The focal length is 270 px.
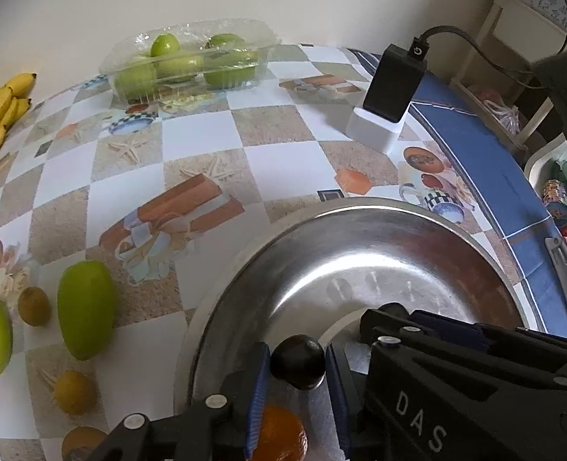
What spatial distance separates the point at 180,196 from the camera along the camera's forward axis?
0.184m

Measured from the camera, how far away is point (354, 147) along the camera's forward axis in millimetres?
239

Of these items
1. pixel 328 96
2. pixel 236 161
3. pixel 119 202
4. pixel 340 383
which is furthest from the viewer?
pixel 328 96

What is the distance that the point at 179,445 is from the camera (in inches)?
1.84

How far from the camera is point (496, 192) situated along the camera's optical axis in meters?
0.254

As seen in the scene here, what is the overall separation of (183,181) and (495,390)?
20.7 cm

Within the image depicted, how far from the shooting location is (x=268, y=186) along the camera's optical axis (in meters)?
0.198

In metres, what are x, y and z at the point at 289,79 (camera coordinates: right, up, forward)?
(0.005, 0.182, 0.293)

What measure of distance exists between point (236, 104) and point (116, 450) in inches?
10.92

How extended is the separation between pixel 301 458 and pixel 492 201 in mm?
310

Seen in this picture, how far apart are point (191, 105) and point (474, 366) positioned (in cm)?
29.0

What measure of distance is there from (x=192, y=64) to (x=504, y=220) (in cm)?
36.1

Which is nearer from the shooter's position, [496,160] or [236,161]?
[236,161]

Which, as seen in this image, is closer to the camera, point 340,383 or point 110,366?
point 340,383

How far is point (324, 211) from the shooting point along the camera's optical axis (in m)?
0.152

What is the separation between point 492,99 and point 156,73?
1.902 feet

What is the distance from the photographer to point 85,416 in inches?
3.93

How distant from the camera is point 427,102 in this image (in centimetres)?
33.6

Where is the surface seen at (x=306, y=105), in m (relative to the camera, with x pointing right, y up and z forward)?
(0.023, 0.133, 0.266)

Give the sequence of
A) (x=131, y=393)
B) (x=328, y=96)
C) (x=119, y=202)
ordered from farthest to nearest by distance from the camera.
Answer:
(x=328, y=96)
(x=119, y=202)
(x=131, y=393)

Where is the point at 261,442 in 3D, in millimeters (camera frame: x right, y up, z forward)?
(-10, -86, 87)

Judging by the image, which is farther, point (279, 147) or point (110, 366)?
point (279, 147)

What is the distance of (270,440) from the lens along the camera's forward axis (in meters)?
0.088
